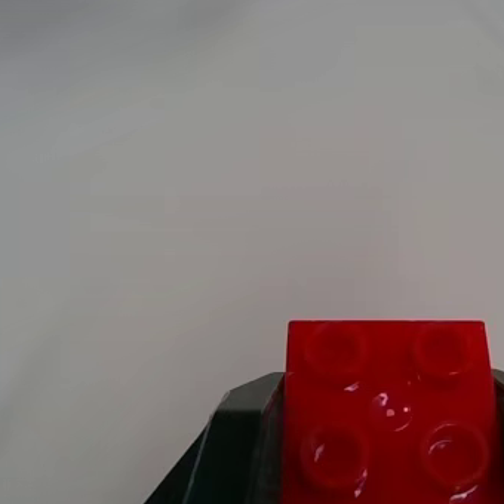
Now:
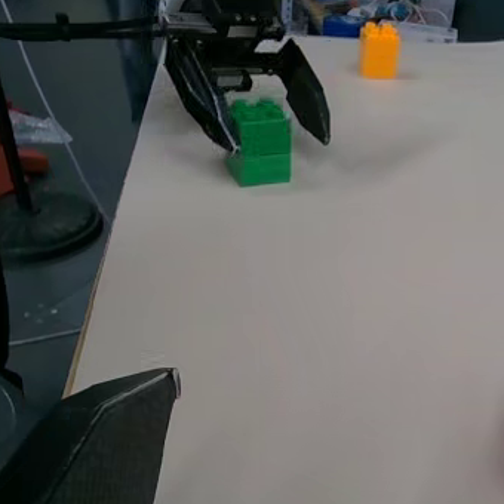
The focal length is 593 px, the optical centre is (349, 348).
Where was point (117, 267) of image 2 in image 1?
out of view
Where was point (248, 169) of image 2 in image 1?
out of view
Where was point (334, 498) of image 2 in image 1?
out of view
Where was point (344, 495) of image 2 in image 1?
out of view
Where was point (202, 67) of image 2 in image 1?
out of view
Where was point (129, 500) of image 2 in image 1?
on the gripper
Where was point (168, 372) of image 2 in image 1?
on the gripper
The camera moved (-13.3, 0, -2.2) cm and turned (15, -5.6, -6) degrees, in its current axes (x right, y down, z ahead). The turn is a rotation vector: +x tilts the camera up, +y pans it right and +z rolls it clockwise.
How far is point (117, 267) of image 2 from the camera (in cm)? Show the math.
In image 1: out of view, so can't triangulate
Depth ≈ 28.3 cm
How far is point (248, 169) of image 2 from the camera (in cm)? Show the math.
In image 1: out of view, so can't triangulate
Depth ≈ 34.6 cm
